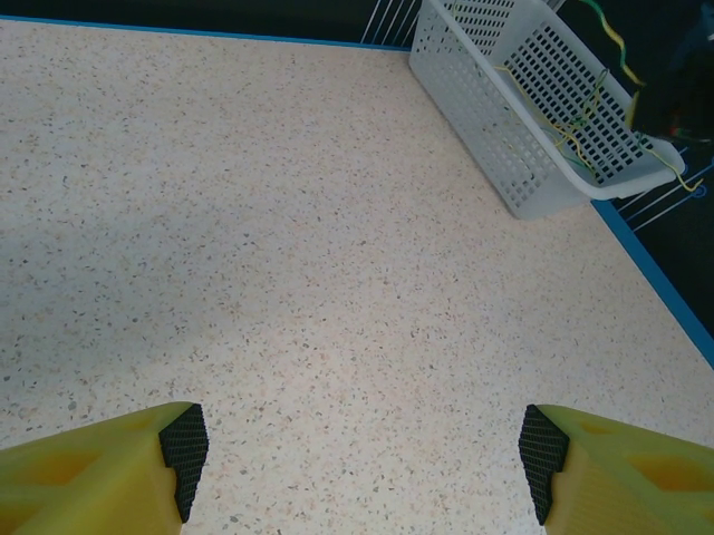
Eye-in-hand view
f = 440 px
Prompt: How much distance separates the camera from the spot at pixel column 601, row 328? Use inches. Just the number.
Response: 19.1

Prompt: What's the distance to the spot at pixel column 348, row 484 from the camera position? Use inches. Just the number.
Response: 11.6

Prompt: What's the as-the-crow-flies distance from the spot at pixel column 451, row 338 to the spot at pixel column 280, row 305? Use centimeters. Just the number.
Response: 15.8

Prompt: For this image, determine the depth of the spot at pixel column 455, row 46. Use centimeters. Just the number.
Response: 48.0

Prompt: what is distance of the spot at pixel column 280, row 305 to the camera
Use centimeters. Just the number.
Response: 34.2

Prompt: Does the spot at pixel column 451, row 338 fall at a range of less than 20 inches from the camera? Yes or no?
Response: yes

